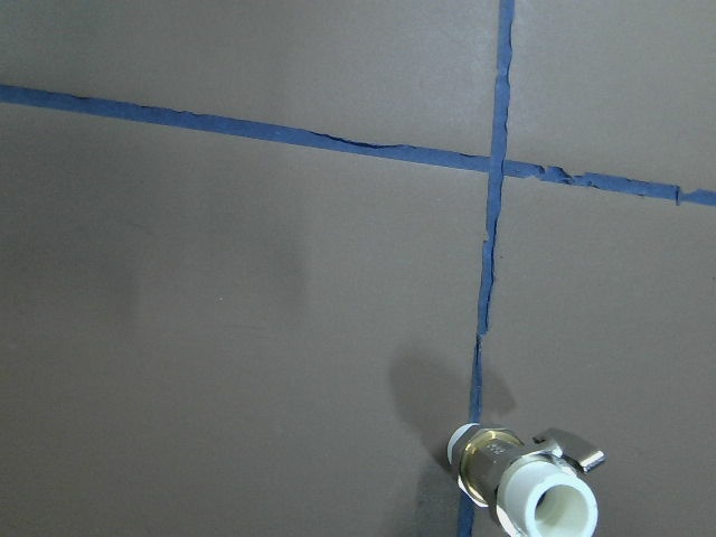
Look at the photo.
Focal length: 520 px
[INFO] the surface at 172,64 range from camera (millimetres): 301
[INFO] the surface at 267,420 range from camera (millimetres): 293
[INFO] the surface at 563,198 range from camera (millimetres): 328
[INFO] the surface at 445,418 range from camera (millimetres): 307
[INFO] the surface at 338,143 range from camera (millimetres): 311
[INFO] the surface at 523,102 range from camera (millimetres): 329
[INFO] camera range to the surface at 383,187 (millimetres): 312
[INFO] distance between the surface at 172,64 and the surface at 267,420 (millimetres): 211
